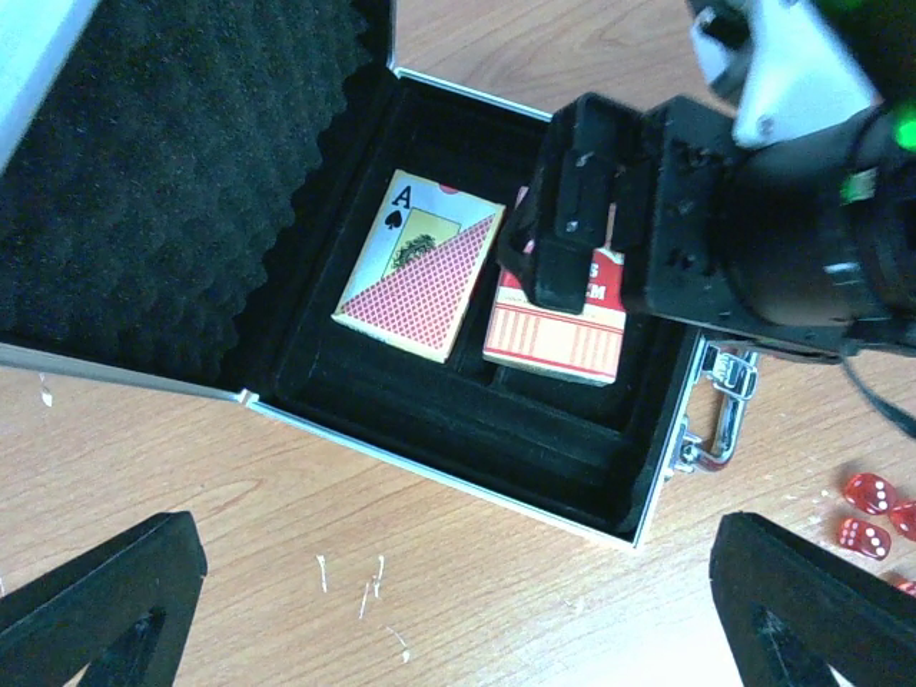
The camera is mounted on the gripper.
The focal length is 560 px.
1. If a waterline drawn on the image rose steadily from its bottom edge, which of the chrome latch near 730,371 or the dice near 902,515 would it reach first?
a) the dice b) the chrome latch
a
2. To tow the dice near 902,515 toward the nearer side edge of the picture, do you pull it left?
a) yes b) no
b
3. If the arm on the image's right takes whichever of the two is further right, which does it take, the chrome latch or the red die near 869,493?
a) the red die b) the chrome latch
a
4. From the camera's view, is it false that the chrome latch is to the left of the gripper?
a) no b) yes
b
5. If you push the dice near 902,515 toward the centre of the photo, on which side of it are you, right or left?
a) left b) right
b
6. Would pulling the red die near 869,493 to the right bring it closer to the centre of the photo?
a) no b) yes
a
